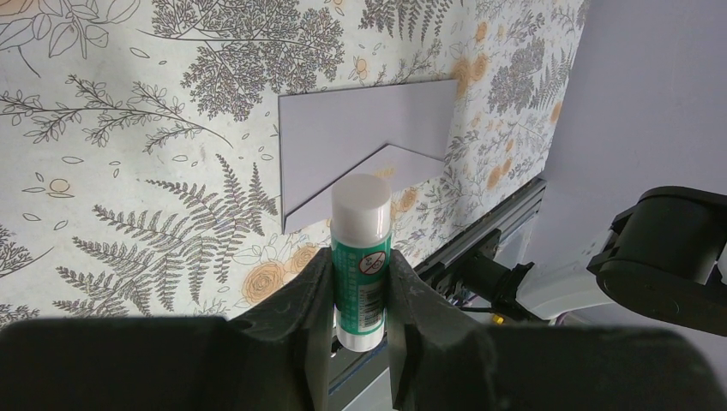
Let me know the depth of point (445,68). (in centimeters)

37 cm

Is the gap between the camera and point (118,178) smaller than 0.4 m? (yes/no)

yes

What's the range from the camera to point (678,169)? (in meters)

0.62 m

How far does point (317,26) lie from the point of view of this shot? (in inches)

10 in

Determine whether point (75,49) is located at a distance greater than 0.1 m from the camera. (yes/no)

yes

